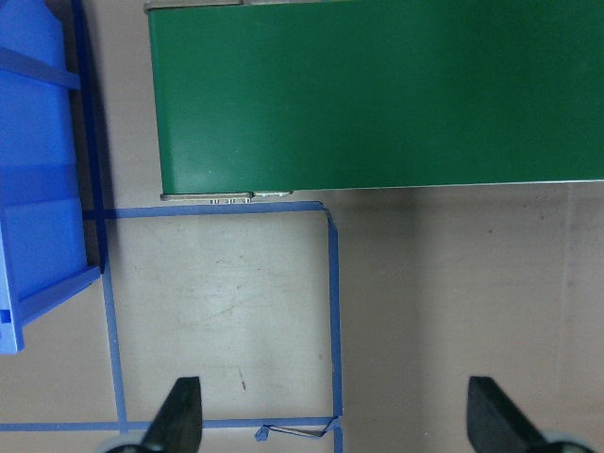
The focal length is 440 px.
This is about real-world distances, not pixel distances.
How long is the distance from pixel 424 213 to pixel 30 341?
44.3 cm

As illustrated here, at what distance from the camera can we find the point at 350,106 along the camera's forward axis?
36.4 cm

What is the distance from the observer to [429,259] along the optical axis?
454 mm

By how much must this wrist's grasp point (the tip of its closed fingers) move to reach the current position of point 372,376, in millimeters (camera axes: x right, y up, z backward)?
(61, -103, -315)

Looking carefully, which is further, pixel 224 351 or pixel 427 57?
pixel 224 351

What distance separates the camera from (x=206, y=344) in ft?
1.552

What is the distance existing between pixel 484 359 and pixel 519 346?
39 mm

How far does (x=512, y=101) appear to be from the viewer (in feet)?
1.186

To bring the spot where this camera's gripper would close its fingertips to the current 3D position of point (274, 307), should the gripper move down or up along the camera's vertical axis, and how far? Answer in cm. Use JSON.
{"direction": "down", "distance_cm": 2.6}

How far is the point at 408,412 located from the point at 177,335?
26.5 cm

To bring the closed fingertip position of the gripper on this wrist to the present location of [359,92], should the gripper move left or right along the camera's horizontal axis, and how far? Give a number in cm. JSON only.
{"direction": "right", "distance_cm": 3.3}

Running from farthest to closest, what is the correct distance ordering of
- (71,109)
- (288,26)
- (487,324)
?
(487,324)
(71,109)
(288,26)

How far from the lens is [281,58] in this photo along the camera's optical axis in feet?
1.177

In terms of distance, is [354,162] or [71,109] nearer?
[354,162]

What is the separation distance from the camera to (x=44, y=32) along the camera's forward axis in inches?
15.31

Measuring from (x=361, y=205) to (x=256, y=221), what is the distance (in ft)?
0.359

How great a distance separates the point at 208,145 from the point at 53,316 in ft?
0.886

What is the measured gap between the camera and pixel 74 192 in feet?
1.424

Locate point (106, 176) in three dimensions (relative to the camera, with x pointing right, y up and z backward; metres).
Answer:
(-0.202, 0.053, -0.446)

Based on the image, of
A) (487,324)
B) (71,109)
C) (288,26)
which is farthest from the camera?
(487,324)

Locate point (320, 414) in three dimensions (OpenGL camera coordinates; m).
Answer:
(0.018, -0.206, -0.483)

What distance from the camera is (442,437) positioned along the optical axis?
485mm

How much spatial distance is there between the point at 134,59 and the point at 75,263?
0.685 feet

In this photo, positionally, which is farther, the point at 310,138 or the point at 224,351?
the point at 224,351

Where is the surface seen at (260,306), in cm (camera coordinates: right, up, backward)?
(-4.6, -8.3, -46.5)

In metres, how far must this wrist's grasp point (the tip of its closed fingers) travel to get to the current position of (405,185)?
0.241

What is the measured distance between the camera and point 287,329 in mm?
469
